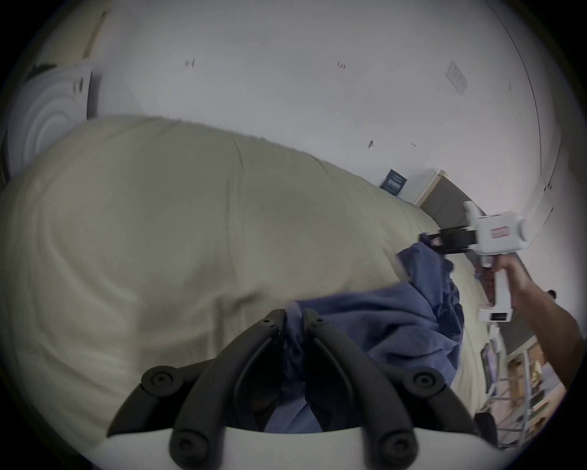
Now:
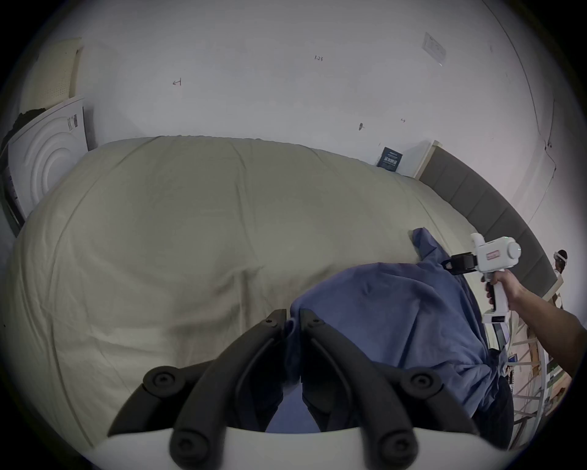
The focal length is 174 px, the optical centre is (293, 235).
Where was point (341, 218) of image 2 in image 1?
[341, 242]
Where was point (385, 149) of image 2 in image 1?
[391, 171]
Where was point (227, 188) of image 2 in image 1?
[215, 185]
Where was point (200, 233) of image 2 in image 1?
[170, 237]
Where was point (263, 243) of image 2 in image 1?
[246, 263]
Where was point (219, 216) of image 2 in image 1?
[197, 219]
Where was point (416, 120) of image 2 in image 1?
[426, 147]
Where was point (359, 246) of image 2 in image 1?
[359, 279]
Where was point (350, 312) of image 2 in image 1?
hidden
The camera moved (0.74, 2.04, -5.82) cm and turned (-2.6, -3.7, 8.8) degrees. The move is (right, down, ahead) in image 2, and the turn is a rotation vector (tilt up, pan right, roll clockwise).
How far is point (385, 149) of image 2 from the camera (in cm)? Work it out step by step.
Same point in image 1: (391, 171)
Lens distortion: too large to triangulate
Depth ≈ 92.2 cm
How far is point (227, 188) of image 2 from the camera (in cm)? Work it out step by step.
Same point in image 1: (215, 185)
Lens distortion: too large to triangulate
Depth ≈ 35.8 cm
